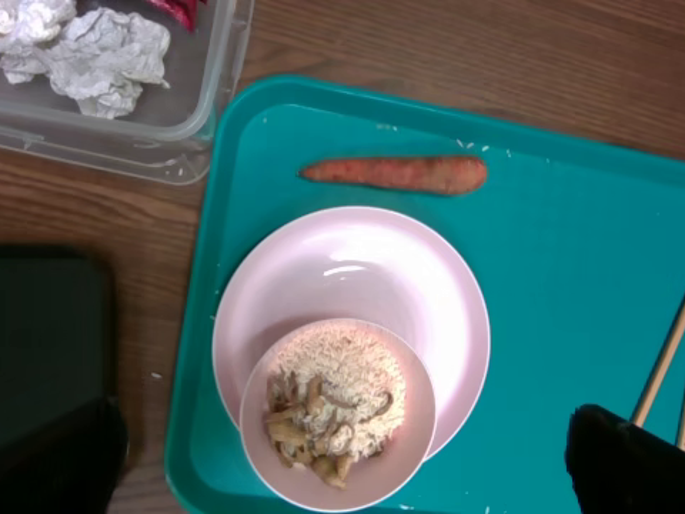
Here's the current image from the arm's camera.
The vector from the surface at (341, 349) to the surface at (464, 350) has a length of 9 cm.
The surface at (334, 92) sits 31 cm from the camera.
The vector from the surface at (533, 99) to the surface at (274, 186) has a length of 20 cm.
